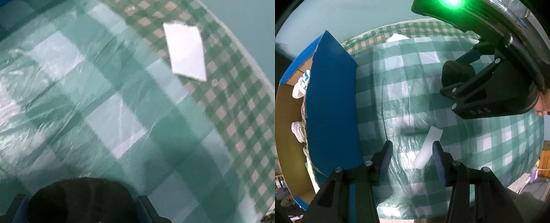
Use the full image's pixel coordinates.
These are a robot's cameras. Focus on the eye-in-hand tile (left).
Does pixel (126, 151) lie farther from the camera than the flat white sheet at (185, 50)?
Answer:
no
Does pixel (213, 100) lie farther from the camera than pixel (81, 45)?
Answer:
yes
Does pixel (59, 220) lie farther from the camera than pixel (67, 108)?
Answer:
no
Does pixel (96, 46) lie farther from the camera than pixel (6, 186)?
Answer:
yes
